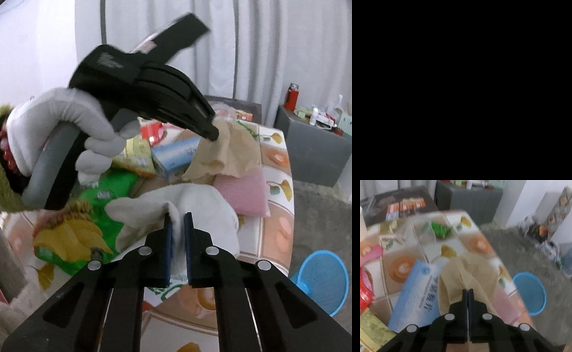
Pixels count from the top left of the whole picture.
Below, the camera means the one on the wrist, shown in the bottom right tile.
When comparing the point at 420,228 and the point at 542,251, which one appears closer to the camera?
the point at 420,228

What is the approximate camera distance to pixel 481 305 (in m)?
0.095

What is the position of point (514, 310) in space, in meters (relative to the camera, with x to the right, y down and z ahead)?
(0.094, 0.087, 0.207)

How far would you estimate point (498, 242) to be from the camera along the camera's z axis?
1.063 m

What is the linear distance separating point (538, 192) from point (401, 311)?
5.362 feet

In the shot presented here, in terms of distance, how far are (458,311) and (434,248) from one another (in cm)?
19.4

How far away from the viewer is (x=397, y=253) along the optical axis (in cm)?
22.9

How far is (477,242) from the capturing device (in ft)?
0.952

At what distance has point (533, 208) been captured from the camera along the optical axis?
1297 millimetres

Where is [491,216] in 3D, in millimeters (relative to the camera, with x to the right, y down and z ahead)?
(263, -515, 1154)

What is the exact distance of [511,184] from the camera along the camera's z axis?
0.945 meters

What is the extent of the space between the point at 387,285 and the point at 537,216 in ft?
6.075

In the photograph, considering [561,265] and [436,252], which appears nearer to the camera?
[436,252]

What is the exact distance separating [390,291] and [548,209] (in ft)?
5.890

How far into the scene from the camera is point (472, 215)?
0.984 m

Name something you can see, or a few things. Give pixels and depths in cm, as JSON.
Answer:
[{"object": "cluttered tiled tabletop", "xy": [403, 254], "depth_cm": 23.1}]

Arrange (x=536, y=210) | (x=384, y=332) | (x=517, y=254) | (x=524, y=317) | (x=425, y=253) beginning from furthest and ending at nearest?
(x=536, y=210) > (x=517, y=254) > (x=425, y=253) > (x=524, y=317) > (x=384, y=332)

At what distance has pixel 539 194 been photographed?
109.1cm
